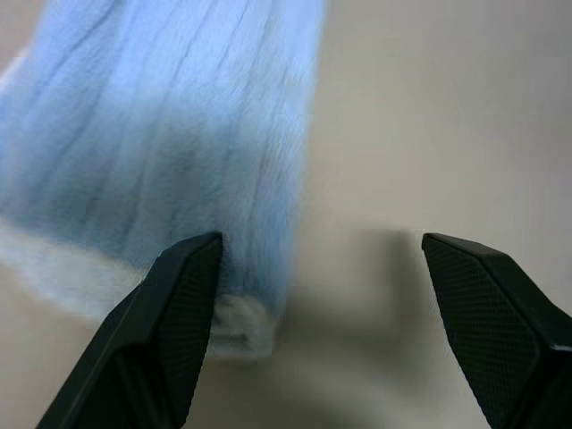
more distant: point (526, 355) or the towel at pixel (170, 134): towel at pixel (170, 134)
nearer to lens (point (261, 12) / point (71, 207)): point (71, 207)
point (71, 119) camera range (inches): 4.0
